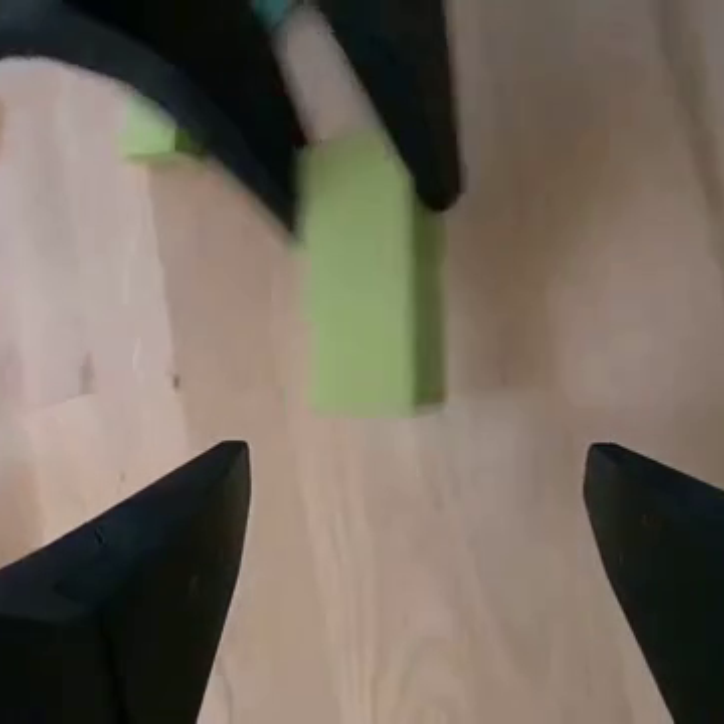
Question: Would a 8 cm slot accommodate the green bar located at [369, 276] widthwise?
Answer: yes

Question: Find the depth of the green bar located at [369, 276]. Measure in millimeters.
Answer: 152 mm

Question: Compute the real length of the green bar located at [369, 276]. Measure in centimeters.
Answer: 6.6 cm

